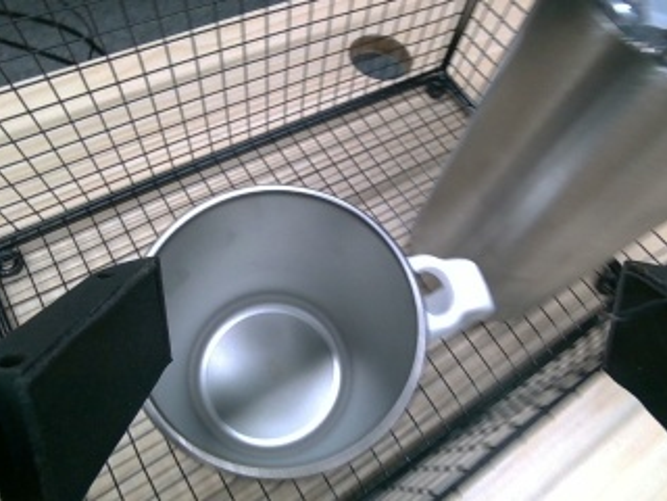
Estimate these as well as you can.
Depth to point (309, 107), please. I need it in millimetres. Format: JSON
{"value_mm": 304}
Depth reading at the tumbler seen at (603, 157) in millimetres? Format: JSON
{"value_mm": 133}
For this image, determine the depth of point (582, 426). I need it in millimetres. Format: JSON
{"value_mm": 239}
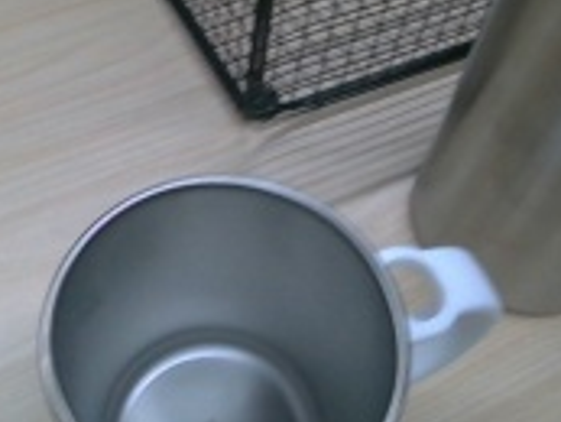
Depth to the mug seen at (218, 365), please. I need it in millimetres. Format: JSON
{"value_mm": 260}
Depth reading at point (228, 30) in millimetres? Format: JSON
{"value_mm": 359}
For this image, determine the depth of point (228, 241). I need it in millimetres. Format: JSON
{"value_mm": 206}
